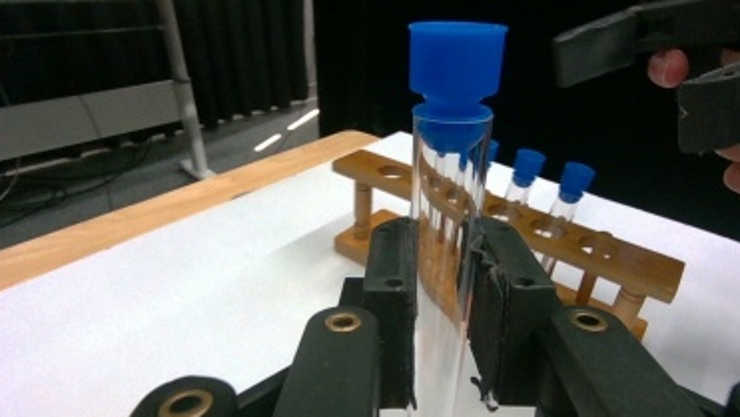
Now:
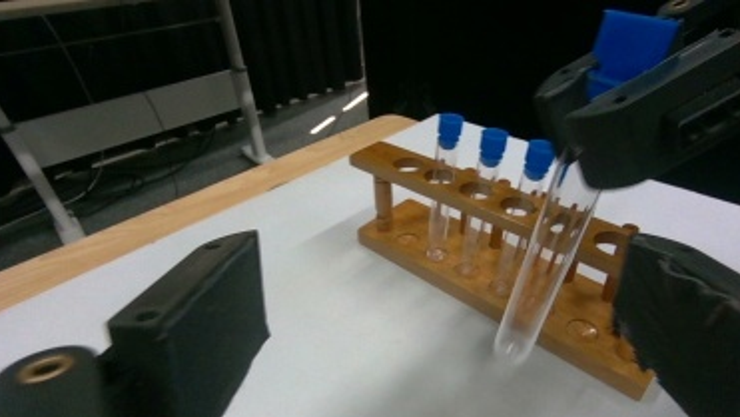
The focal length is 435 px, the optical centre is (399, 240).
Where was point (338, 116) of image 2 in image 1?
[284, 134]
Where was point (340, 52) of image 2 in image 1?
[286, 71]
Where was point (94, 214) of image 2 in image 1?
[6, 226]
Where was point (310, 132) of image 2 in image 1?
[253, 149]
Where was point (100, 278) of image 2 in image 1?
[47, 285]
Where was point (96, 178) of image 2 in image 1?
[10, 187]
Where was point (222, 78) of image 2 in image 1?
[163, 88]
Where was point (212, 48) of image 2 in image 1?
[151, 57]
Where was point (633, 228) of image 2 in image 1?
[607, 234]
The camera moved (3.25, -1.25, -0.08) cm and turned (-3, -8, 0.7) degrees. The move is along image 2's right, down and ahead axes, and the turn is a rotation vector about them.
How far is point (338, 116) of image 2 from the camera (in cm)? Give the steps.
Same point in image 1: (284, 134)
Lens distortion: small
Corrected for the turn = (284, 134) rotated by (3, 8, -0.7) degrees = (345, 114)
Disparity in x = 345 - 338 = 7 px, too small to triangulate
Estimated depth ~ 228.6 cm
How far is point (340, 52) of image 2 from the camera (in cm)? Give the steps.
Same point in image 1: (286, 71)
Lens distortion: small
Corrected for the turn = (286, 71) rotated by (3, 8, -0.7) degrees = (345, 50)
Disparity in x = 345 - 340 = 5 px, too small to triangulate
Estimated depth ~ 247.5 cm
